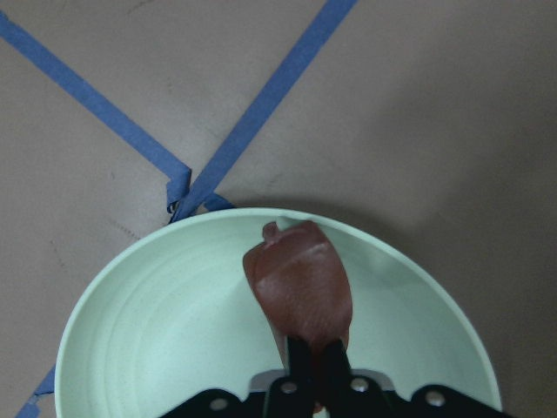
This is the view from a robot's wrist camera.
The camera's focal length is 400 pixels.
Query: Can you tell me which is farther away, pixel (360, 37) or pixel (47, 230)? Tell me briefly.
Result: I'd go with pixel (47, 230).
Query: What's the length of the vector from pixel (64, 299) to pixel (360, 37)? Round it. Tell me briefly.
Result: About 0.19 m.
Query: Taking depth into account, what's the distance between pixel (63, 367) and pixel (47, 230)? Round it. Tell me briefly.
Result: approx 0.07 m
Query: How far is pixel (64, 299) from where the picture was taken? Round it. Tell me briefly.
Result: Maybe 0.21 m.
Query: Need depth of pixel (189, 166) from the camera. Round it. Tell me briefly.
Result: It's 0.19 m away.
Query: Looking at this photo, what's the depth of pixel (63, 367)? Round it. Tell me briefly.
Result: Maybe 0.19 m.
Query: distance camera pixel (543, 89)
Round it. Tell me briefly.
Result: It's 0.16 m away.
